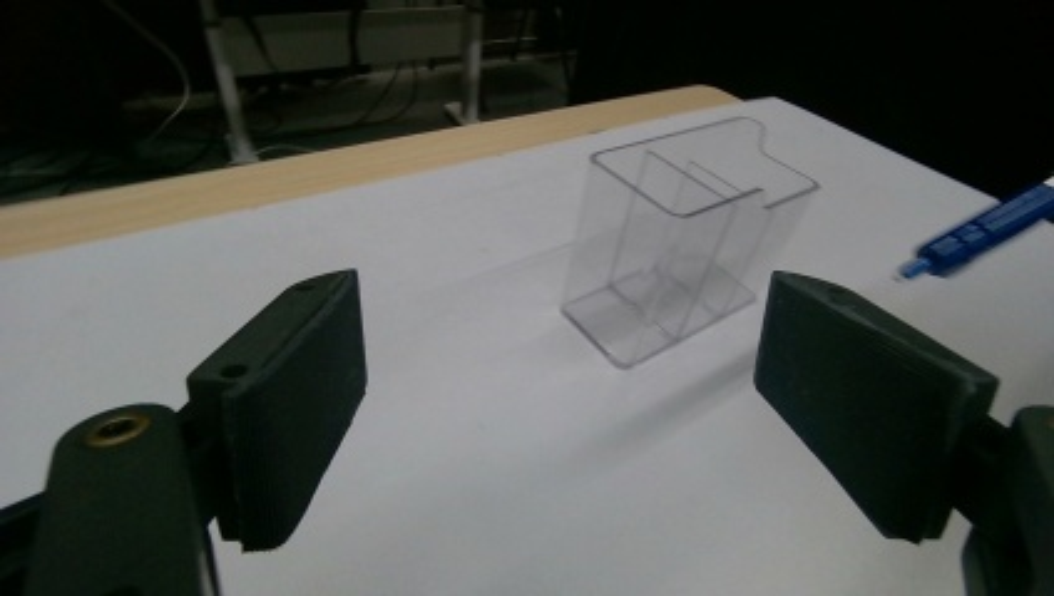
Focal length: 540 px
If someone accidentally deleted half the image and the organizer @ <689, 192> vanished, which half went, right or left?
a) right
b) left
a
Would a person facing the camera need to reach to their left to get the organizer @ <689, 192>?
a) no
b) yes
b
